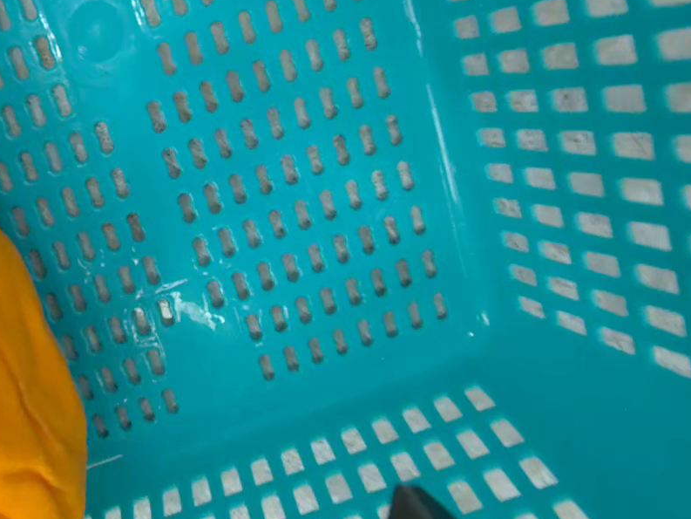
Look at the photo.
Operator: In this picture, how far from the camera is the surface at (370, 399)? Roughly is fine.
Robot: Close to 23 centimeters.
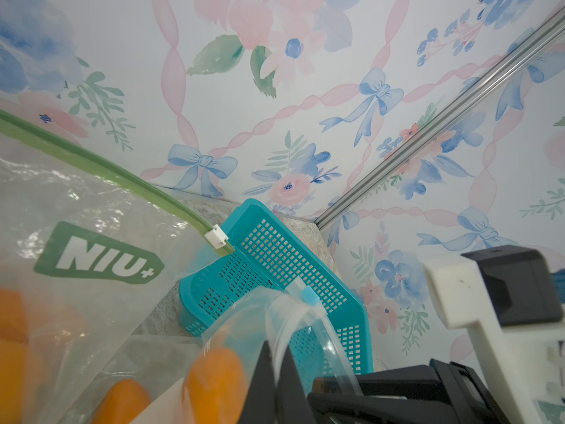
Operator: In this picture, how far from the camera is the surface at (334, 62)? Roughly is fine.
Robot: Close to 43 centimeters.
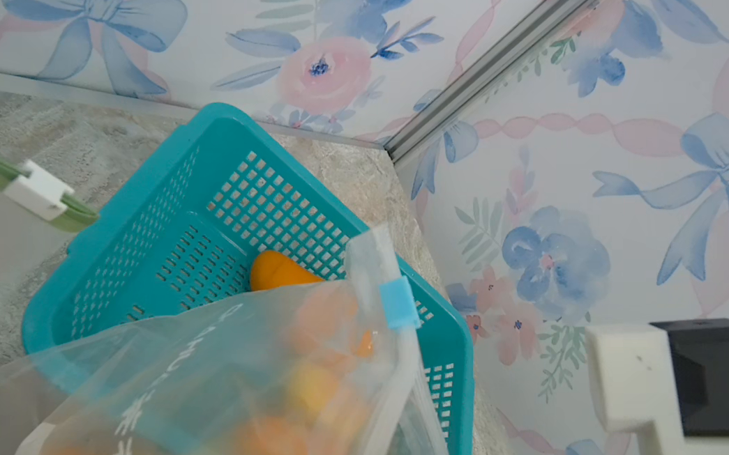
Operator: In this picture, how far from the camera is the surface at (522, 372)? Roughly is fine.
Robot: Close to 70 centimeters.
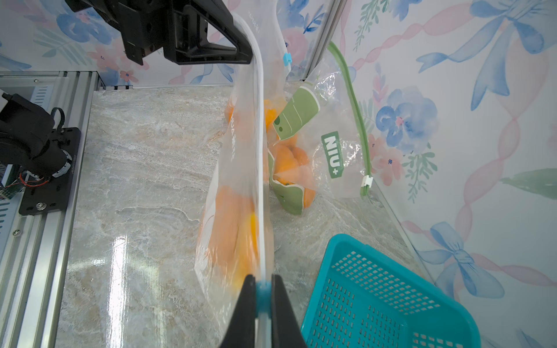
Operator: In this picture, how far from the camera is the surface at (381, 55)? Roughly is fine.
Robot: Close to 51 centimeters.
